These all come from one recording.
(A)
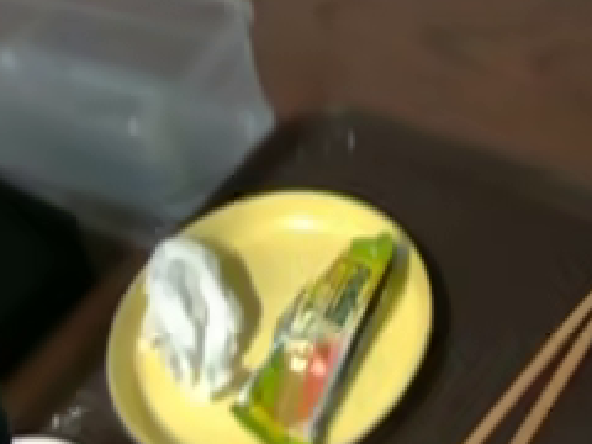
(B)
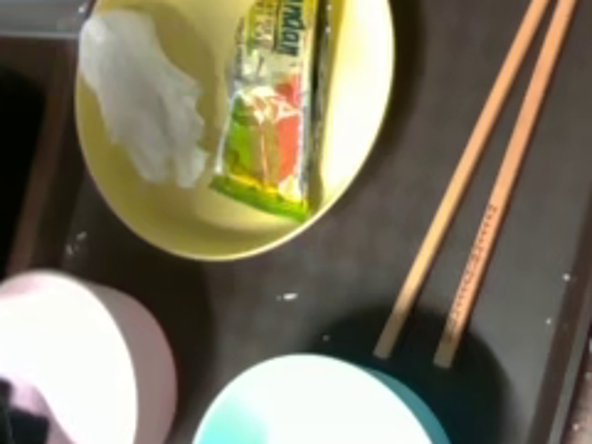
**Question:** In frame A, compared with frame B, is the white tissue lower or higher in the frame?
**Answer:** lower

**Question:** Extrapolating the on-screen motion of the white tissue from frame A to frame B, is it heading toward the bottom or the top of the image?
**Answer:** the top

